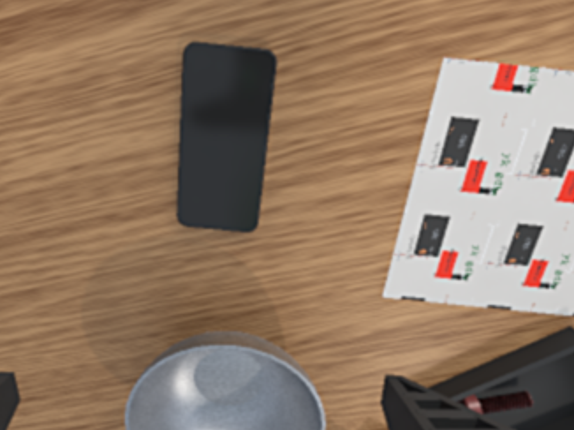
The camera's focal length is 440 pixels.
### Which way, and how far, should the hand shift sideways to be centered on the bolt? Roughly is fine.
27 centimetres to the right.

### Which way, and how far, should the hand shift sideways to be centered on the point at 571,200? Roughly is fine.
29 centimetres to the right.

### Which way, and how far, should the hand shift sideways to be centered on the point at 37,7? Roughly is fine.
14 centimetres to the left.

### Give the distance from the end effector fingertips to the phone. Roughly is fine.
27 centimetres.

